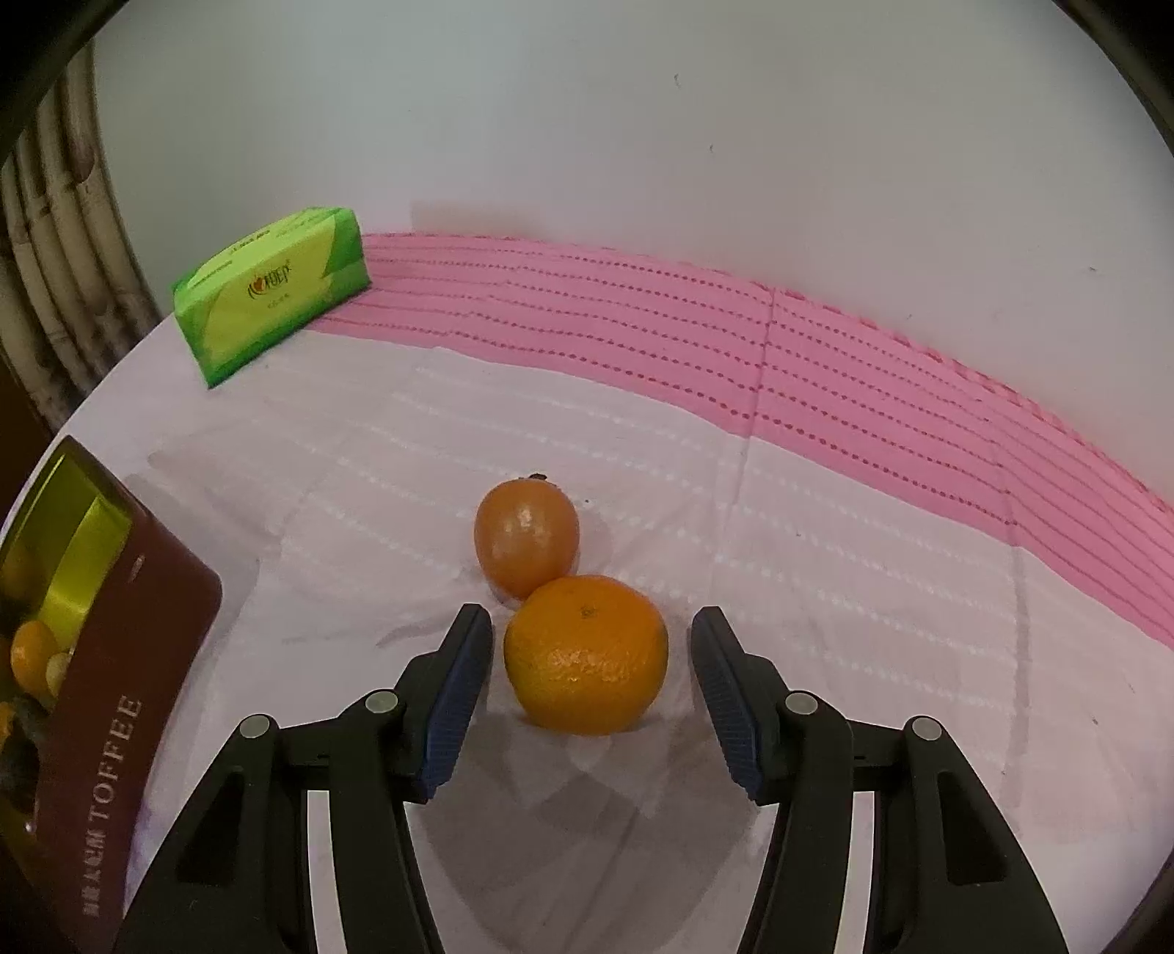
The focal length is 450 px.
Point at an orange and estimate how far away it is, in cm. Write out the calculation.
Position in the image: (585, 643)
Opposite edges: (504, 655), (667, 655)
Size in pixels = 667 − 504 = 163 px
Actual size ≈ 3.7 cm
Distance from the camera = focal length × actual size / size in pixels = 450 × 3.7 / 163 = 10.2 cm
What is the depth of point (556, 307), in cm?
22.9
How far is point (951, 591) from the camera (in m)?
0.128
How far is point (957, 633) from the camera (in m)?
0.118
